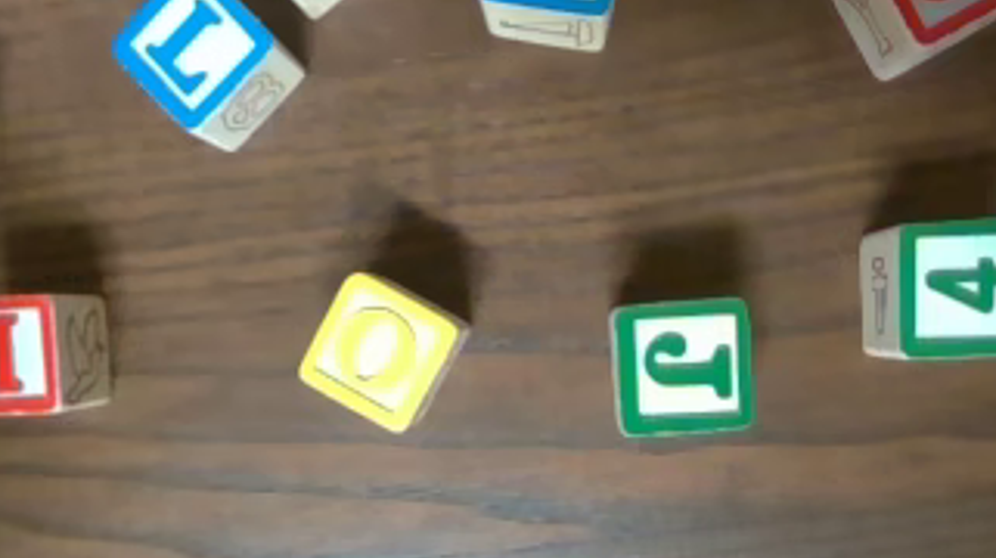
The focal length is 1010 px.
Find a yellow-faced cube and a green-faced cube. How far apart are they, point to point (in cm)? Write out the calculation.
Yellow-faced cube: pixel (389, 339), depth: about 23.7 cm
Green-faced cube: pixel (954, 286), depth: about 21.9 cm
Offset in the image plane: about 12.4 cm
Depth offset = 23.7 - 21.9 = 1.8 cm
Total distance = sqrt(offset in the image plane^2 + depth offset^2) = sqrt(12.4^2 + 1.8^2) = 12.5 cm
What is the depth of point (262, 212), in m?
0.27
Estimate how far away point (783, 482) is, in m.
0.26
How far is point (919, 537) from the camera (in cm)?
25.5
